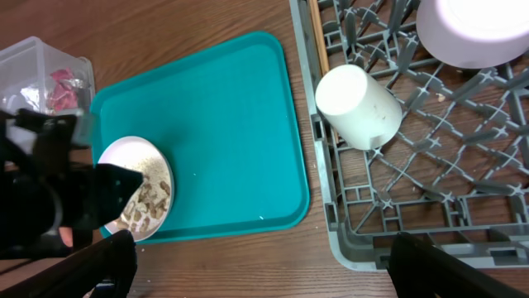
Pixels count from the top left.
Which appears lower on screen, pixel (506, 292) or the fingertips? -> pixel (506, 292)
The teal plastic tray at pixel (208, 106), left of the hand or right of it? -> left
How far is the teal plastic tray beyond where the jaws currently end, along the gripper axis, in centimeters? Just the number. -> 36.9
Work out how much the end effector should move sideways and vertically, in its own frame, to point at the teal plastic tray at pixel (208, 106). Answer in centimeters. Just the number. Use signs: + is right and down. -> -9.3, 5.3
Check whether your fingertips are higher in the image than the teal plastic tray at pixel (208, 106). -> no
